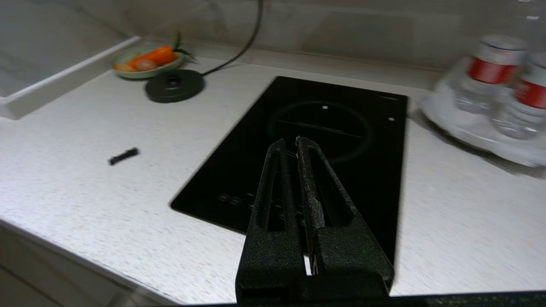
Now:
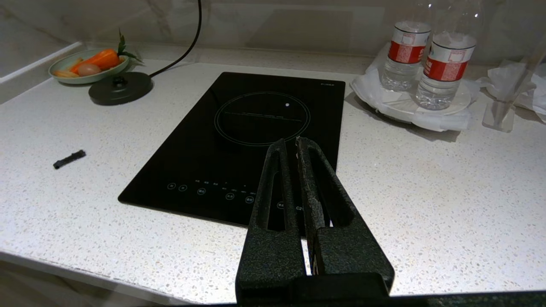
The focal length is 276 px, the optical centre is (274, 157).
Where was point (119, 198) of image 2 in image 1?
[170, 205]
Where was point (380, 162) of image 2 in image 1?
[452, 194]
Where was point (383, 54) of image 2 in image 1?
[458, 70]
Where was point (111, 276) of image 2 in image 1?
[159, 290]
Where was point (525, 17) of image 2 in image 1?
out of view
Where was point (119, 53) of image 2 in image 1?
[175, 49]
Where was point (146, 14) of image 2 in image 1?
[204, 12]
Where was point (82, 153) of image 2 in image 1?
[136, 151]
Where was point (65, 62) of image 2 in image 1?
[125, 55]
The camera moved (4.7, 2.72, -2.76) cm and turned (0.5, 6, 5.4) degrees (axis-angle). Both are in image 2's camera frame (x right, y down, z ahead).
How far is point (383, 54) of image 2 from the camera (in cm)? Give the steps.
In image 1: (458, 70)
Lens distortion: small
Corrected for the turn = (458, 70) rotated by (-0.5, -6, -5.4) degrees = (410, 63)
Disparity in x = 410 - 383 = 27 px
Pixels from centre = 410 - 274 = 136 px
Depth = (focal length × move right - pixels from centre × move ahead) / disparity = (276 × 4.7 - 136 × (-2.76)) / 27 = (1297.2 - (-375.36)) / 27 = 1672.56 / 27 = 61.9 cm
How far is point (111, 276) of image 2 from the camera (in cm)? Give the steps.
In image 1: (159, 290)
Lens distortion: small
Corrected for the turn = (159, 290) rotated by (-0.5, -6, -5.4) degrees = (137, 312)
Disparity in y = 312 - 276 = 36 px
Pixels from centre = 312 - 157 = 155 px
Depth = (focal length × move down - pixels from centre × move ahead) / disparity = (276 × 2.72 - 155 × (-2.76)) / 36 = (750.72 - (-427.8)) / 36 = 1178.52 / 36 = 32.7 cm
